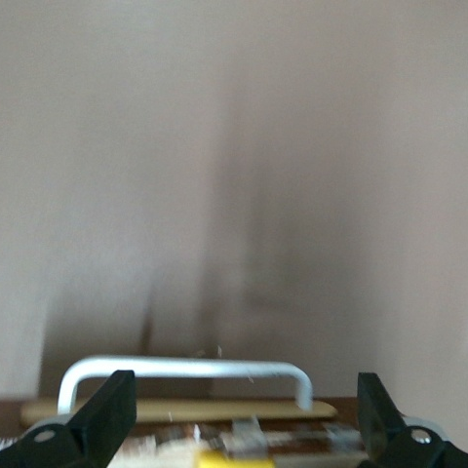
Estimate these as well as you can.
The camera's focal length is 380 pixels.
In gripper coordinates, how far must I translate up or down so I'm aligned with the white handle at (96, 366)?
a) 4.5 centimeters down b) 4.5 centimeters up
a
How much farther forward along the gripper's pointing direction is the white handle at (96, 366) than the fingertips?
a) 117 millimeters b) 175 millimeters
a
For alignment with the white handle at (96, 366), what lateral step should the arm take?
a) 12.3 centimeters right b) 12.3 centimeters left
b
